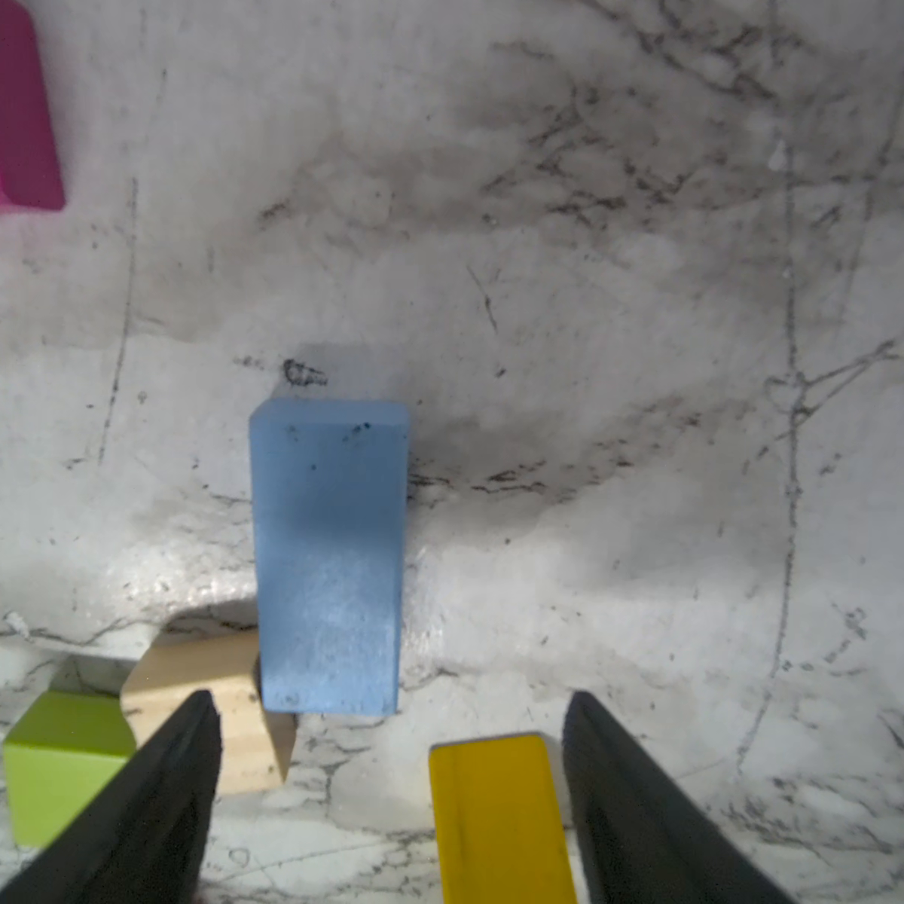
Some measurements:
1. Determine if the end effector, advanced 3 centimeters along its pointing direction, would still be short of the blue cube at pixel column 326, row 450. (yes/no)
no
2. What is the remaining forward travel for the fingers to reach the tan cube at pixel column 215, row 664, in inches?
Approx. 0.6 inches.
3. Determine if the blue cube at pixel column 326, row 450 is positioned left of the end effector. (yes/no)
yes
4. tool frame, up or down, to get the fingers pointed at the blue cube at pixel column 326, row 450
It's up in the gripper's frame.
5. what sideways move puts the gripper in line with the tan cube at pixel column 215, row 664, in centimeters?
Approximately 3.8 centimeters to the left.
